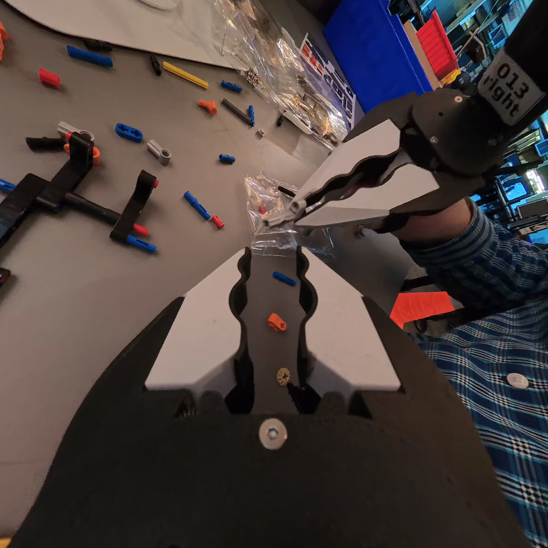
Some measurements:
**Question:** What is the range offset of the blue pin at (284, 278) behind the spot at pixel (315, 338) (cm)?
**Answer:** 12.8 centimetres behind.

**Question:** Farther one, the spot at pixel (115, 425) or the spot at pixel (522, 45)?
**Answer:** The spot at pixel (522, 45) is further.

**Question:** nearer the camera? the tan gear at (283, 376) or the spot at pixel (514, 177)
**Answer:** I'd say the tan gear at (283, 376).

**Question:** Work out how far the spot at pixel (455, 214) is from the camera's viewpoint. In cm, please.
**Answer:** Roughly 23.4 centimetres.

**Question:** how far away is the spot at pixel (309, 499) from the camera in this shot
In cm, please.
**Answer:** 4.1 centimetres, roughly.

